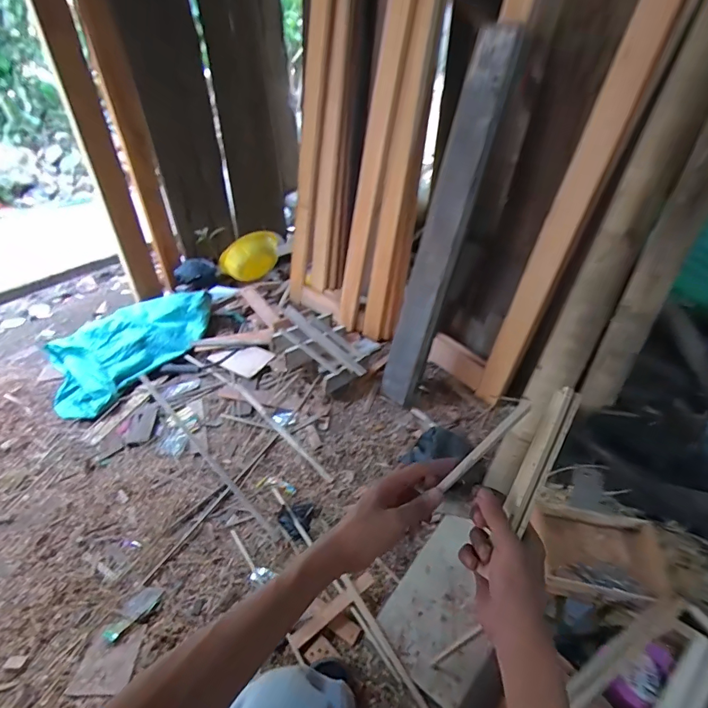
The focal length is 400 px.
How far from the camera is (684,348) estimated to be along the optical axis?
1.108 m

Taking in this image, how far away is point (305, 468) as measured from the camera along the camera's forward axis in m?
1.123

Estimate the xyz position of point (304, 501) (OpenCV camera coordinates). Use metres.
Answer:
(-0.128, 0.384, 1.050)

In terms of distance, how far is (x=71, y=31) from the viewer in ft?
4.691

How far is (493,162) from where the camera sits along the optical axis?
121.5cm

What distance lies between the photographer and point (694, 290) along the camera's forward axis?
1.283m

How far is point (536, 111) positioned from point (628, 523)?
42.07 inches

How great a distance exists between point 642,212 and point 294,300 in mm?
1265

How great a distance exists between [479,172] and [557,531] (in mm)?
877

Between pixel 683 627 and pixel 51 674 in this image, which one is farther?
pixel 51 674

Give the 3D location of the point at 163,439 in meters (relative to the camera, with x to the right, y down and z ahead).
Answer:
(-0.564, 0.252, 1.195)

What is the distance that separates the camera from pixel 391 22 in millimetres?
1124

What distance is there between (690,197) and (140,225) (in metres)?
1.835

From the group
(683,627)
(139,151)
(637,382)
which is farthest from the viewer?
(139,151)

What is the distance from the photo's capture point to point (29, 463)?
1076mm

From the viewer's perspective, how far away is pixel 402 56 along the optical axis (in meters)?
1.162

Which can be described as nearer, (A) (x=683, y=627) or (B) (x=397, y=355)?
(A) (x=683, y=627)

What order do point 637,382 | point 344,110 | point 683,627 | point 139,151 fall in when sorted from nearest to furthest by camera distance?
point 683,627 < point 637,382 < point 344,110 < point 139,151

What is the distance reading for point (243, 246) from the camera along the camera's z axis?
5.856 ft

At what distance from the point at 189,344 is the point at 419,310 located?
2.870 feet

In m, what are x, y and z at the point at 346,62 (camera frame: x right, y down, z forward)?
(-0.026, -0.970, 1.343)

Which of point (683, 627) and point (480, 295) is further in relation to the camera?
point (480, 295)

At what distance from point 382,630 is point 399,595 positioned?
0.242 feet
